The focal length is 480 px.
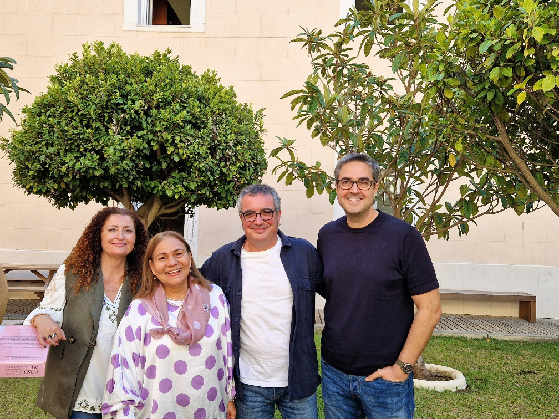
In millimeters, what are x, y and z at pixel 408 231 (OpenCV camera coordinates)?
(626, 106, 2349)

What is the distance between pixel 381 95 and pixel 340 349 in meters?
3.09

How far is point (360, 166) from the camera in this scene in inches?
95.1

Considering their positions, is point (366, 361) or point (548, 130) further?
point (548, 130)

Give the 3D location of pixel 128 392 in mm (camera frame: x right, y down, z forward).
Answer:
(-667, 806, 2108)

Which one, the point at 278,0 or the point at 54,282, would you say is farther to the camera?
the point at 278,0

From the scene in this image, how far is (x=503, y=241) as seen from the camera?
8423 mm

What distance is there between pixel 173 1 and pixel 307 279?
7.85 meters

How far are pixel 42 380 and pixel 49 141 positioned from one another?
2843mm

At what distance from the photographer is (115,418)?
2.18m

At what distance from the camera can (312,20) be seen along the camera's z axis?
27.4 feet

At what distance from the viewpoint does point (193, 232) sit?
8495mm

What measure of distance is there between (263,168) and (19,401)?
3211 millimetres

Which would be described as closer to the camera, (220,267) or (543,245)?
(220,267)

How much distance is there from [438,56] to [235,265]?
197 centimetres

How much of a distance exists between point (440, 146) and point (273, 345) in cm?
258

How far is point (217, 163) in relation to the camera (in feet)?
15.8

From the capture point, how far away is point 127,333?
2172 millimetres

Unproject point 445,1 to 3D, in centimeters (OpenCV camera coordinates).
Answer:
(283, -356, 829)

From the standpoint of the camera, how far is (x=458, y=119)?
3598mm

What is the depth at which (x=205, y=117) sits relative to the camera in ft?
15.8

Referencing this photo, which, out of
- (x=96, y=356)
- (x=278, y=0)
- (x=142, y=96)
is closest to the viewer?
(x=96, y=356)

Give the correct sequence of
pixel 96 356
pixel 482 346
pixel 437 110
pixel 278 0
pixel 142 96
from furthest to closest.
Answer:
1. pixel 278 0
2. pixel 482 346
3. pixel 142 96
4. pixel 437 110
5. pixel 96 356
